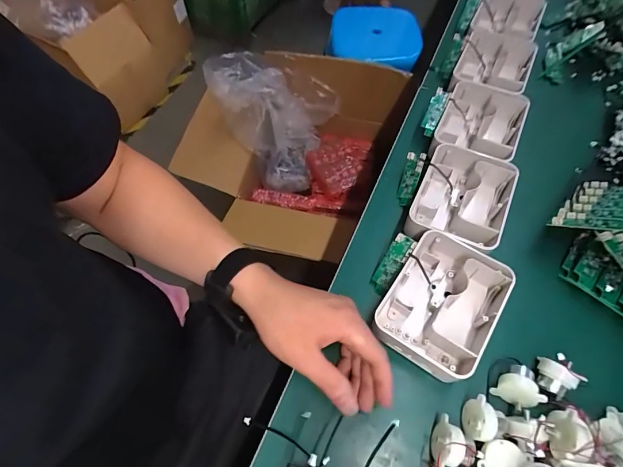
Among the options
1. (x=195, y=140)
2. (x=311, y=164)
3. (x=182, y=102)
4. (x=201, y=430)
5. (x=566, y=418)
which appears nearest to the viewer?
(x=566, y=418)

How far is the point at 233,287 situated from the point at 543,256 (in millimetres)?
344

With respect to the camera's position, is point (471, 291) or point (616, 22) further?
point (616, 22)

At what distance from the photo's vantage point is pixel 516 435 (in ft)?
0.982

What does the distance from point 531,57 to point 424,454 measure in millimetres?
537

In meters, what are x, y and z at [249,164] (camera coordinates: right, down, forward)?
(-0.192, -0.217, 1.107)

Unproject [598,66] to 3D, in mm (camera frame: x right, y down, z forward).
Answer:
(438, -255, 541)

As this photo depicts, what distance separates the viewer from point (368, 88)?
91.2cm

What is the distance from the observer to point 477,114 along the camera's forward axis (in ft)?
1.642

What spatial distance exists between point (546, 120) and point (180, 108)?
1597 mm

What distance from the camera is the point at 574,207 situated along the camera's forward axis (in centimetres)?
39.1

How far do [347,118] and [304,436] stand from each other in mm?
872

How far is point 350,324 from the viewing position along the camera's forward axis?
0.302 metres

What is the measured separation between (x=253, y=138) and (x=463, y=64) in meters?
0.536

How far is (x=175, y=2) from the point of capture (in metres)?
1.495

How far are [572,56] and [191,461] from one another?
0.776 metres

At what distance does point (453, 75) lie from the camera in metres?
0.512

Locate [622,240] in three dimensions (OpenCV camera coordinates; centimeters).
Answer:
(31.3, 0.7, 35.6)

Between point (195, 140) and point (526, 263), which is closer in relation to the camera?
point (526, 263)

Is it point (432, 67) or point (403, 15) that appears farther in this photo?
point (403, 15)

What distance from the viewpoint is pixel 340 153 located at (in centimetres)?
100.8

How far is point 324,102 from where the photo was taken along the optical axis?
3.266ft

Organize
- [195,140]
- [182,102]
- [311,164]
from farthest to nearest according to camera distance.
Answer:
[182,102] → [195,140] → [311,164]
